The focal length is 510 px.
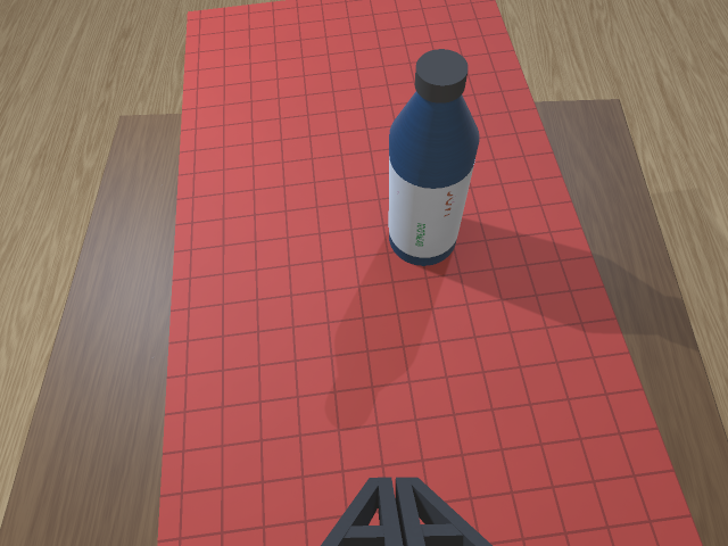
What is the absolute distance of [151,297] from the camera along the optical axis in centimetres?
44.3

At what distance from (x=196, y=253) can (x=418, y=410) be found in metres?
0.239

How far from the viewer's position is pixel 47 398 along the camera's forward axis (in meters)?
0.406

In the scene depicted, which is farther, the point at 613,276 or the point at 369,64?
the point at 369,64

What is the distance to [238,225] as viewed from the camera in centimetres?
47.3

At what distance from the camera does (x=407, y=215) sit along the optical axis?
0.385m

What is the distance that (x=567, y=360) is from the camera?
0.402 metres

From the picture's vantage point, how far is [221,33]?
598 millimetres

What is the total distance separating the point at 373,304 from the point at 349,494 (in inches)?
5.83

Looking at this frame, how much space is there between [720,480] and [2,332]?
1.313m

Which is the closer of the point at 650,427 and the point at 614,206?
the point at 650,427

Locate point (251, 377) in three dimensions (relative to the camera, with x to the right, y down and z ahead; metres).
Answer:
(-0.089, 0.083, 0.406)

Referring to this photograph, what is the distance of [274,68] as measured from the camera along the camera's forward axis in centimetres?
56.7

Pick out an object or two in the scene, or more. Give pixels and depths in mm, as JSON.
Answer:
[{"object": "bottle", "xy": [431, 160], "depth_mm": 327}]

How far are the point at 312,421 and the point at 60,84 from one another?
5.080 feet

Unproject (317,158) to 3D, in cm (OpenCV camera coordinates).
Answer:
(-4.5, -11.3, 50.6)

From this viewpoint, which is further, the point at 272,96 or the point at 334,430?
the point at 272,96

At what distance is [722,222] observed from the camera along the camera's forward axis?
119.6cm
